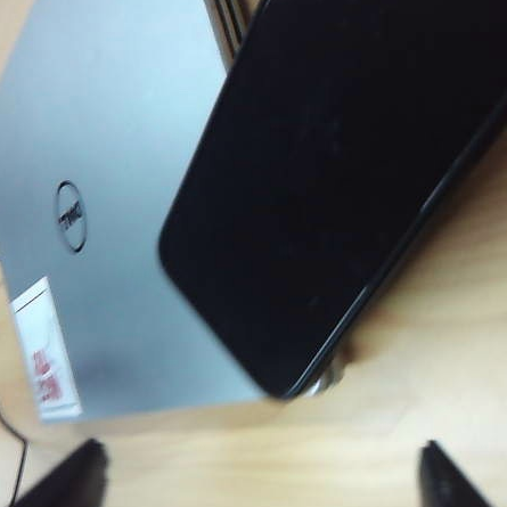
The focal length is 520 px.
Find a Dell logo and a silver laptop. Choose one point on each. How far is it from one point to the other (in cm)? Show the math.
Dell logo: pixel (70, 203), depth: about 28.9 cm
Silver laptop: pixel (109, 83), depth: about 23.5 cm
Gap in the image plane: about 6.5 cm
Depth gap = 28.9 - 23.5 = 5.4 cm
Straight-line distance = sqrt(gap in the image plane^2 + depth gap^2) = sqrt(6.5^2 + 5.4^2) = 8.5 cm
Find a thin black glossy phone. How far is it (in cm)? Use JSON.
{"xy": [366, 93], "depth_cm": 13.6}
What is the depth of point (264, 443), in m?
0.228
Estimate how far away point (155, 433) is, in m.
0.304
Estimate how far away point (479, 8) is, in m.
0.121
